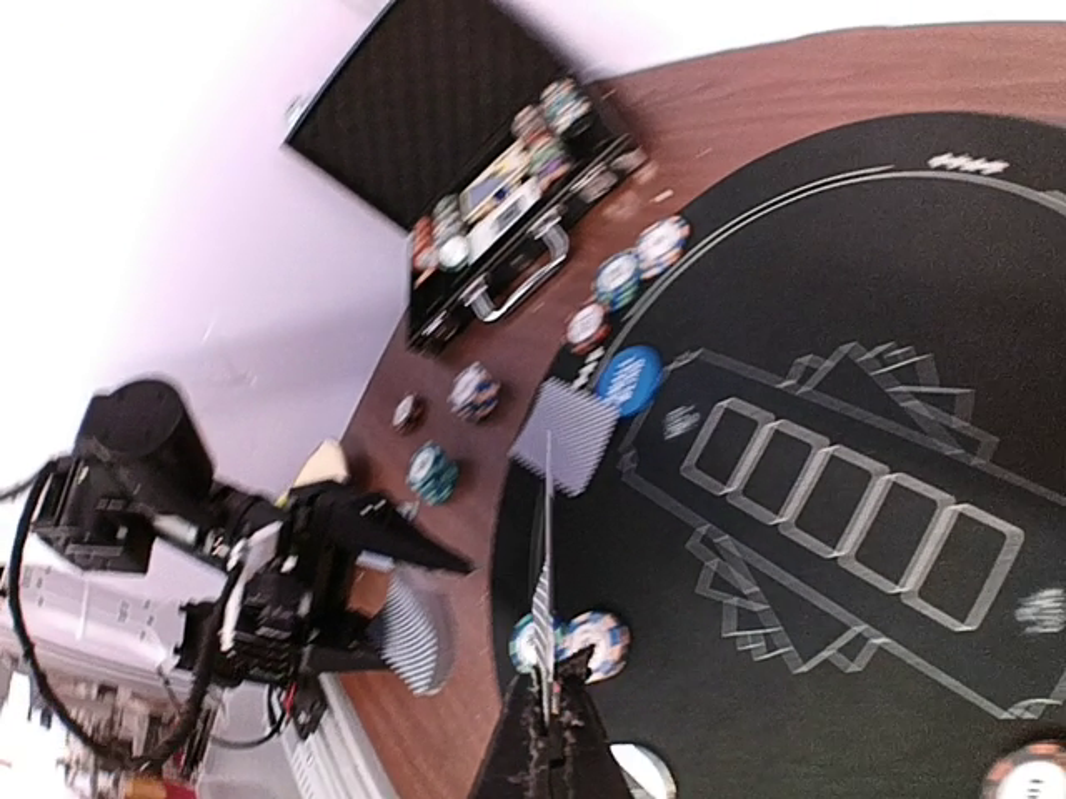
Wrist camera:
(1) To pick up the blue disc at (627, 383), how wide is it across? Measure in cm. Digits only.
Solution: 4.4
